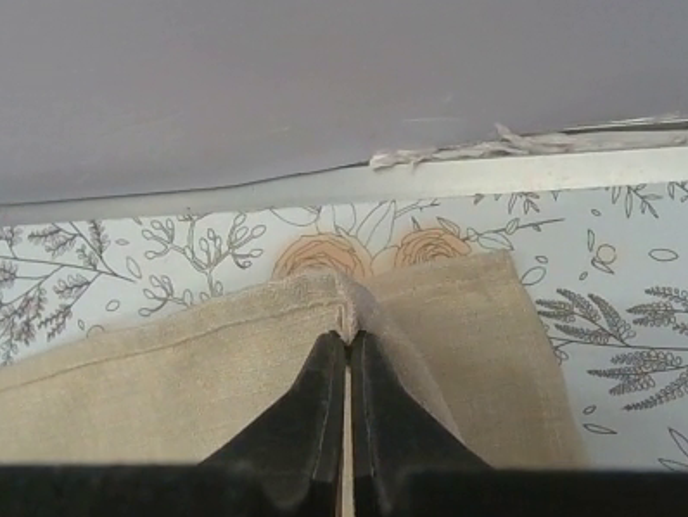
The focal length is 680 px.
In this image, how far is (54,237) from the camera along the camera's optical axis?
29.2 centimetres

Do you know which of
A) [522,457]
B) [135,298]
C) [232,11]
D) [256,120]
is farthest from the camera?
[135,298]

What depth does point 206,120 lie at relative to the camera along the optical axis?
0.238 metres

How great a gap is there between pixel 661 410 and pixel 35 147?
0.798ft

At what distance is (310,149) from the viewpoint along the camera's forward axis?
25.6 cm

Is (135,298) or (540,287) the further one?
(135,298)

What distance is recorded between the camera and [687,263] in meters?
0.203

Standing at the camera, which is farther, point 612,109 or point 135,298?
point 135,298

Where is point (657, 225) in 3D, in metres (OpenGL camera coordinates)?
(0.097, 0.010, -0.208)

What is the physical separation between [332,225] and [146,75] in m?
0.081

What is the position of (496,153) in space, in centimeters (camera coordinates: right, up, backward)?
(5.6, 3.9, -24.8)

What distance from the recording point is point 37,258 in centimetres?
29.3

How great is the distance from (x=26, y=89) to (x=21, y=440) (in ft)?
0.456

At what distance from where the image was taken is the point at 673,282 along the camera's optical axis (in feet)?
0.665

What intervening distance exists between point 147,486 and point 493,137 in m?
0.225

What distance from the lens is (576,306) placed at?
21.1 centimetres

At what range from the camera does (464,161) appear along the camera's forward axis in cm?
25.0

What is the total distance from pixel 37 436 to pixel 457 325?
17.3cm

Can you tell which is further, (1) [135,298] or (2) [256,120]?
(1) [135,298]

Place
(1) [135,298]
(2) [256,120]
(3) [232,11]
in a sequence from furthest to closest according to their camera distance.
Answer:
(1) [135,298] → (2) [256,120] → (3) [232,11]

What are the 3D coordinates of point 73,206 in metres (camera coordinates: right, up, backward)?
(-0.118, 0.023, -0.299)

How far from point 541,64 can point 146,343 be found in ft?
0.567

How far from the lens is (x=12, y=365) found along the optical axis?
0.283 m
